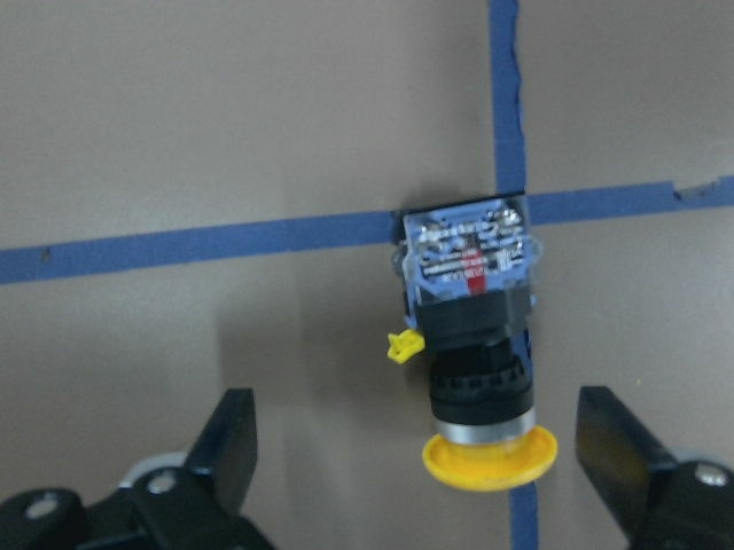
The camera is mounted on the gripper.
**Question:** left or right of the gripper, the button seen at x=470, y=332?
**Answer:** Right.

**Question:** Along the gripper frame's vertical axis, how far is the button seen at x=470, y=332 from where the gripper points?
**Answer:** 2.6 cm up.

